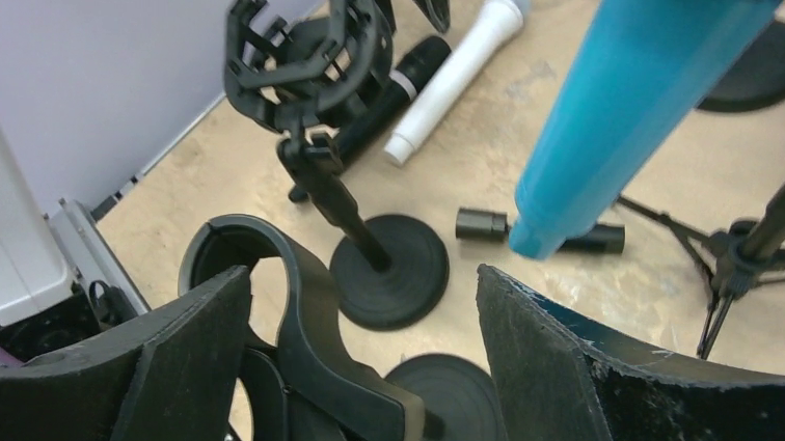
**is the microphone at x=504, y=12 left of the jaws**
no

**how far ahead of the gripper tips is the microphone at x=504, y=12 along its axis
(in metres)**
0.396 metres

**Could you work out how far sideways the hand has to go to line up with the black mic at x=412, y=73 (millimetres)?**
right 50 millimetres

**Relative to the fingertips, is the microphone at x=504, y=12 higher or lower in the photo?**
higher

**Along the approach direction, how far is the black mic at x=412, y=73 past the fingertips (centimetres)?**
35.3 centimetres

